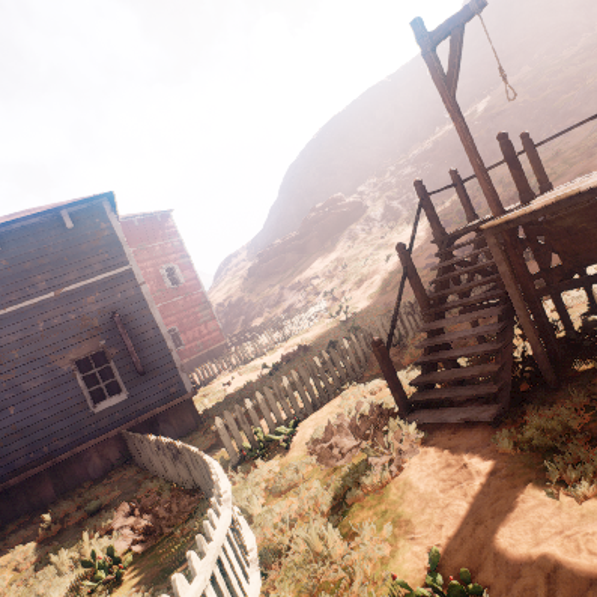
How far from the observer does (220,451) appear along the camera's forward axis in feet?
36.9

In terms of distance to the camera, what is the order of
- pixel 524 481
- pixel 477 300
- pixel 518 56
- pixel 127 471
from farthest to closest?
pixel 518 56 → pixel 127 471 → pixel 477 300 → pixel 524 481

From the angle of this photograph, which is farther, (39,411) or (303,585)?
(39,411)

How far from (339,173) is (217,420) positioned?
61520mm

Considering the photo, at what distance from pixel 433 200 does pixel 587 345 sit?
3857cm

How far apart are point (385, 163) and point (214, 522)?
201ft

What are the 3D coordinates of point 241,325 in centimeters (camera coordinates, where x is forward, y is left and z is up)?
(4852, 528, -255)

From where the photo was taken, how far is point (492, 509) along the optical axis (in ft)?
14.6

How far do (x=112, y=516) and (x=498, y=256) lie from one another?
8.79 m

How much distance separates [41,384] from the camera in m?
13.6

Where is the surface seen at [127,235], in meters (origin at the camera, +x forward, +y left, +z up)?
(33.01, 10.95, 4.22)

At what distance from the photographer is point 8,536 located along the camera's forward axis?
1194 centimetres

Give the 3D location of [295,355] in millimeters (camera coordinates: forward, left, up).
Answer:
(18577, -3, -2137)

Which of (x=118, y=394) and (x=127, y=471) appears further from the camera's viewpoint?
(x=118, y=394)

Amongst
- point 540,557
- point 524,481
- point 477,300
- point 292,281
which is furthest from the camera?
point 292,281

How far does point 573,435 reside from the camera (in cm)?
494

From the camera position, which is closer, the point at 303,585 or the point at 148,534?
the point at 303,585

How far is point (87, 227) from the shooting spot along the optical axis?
14244 mm

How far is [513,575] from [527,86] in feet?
173

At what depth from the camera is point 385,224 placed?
155 feet

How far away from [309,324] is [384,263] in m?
6.94

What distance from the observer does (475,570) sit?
3.87m

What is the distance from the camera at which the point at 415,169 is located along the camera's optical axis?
51288mm
